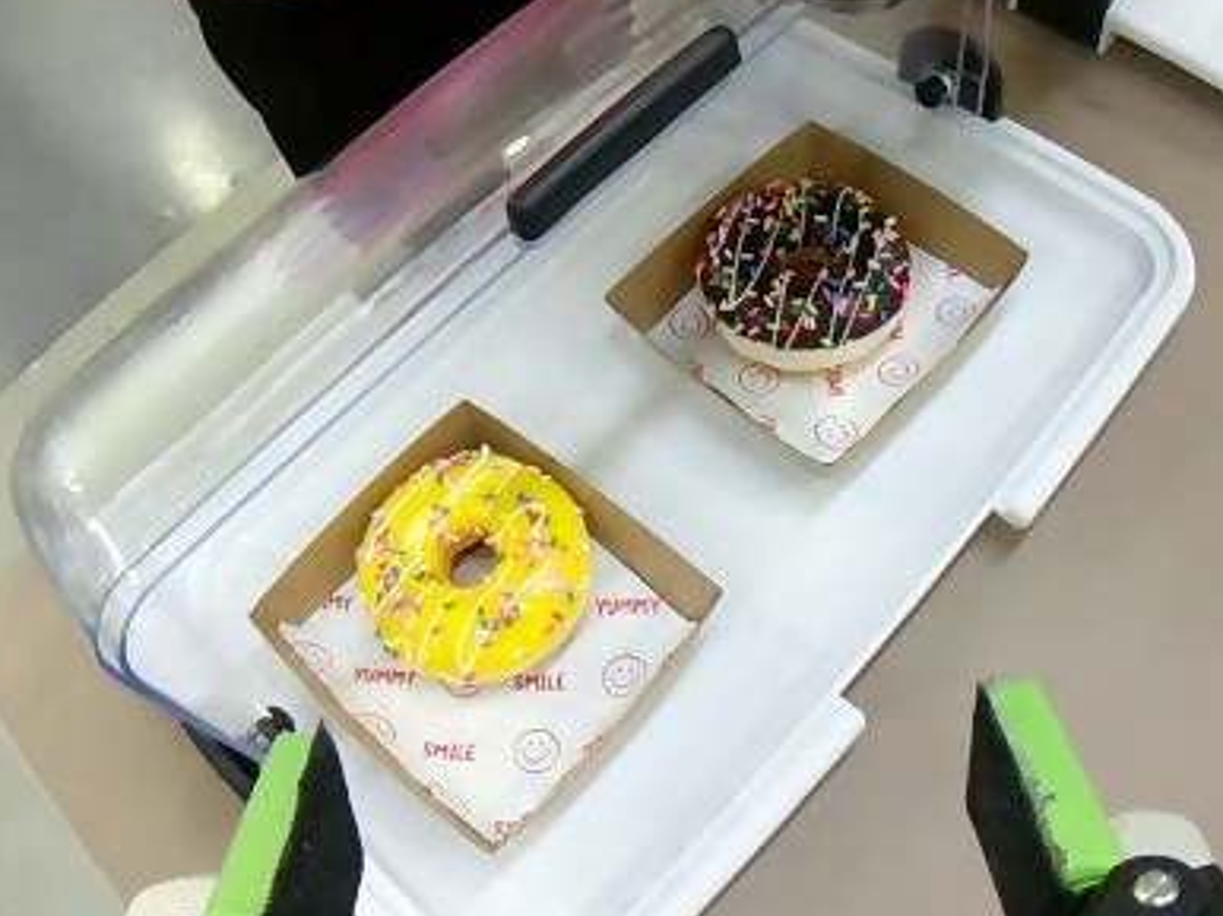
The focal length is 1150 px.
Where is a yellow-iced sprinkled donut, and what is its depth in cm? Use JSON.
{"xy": [489, 632], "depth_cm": 42.2}
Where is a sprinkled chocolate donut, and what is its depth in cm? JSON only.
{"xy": [806, 261], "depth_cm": 48.6}
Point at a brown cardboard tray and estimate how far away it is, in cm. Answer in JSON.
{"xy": [327, 562], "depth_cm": 45.3}
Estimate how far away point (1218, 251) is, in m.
0.513
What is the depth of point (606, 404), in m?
0.504
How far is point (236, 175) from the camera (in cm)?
188.2
